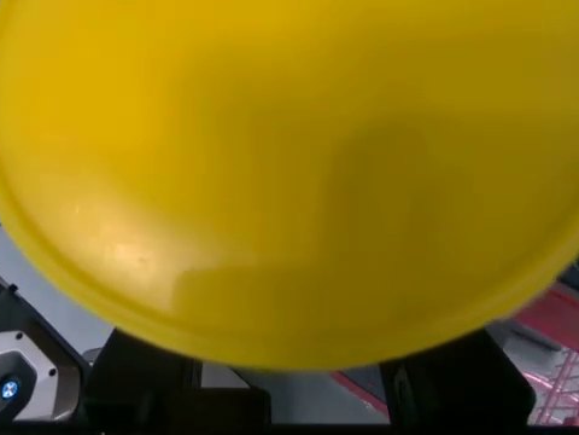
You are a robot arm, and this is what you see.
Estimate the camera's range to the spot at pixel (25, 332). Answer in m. 0.397 metres
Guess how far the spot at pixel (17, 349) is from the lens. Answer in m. 0.383 metres
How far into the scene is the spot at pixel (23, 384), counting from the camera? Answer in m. 0.371 metres
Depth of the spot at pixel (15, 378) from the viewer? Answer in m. 0.374 metres
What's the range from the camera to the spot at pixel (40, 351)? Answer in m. 0.383 metres
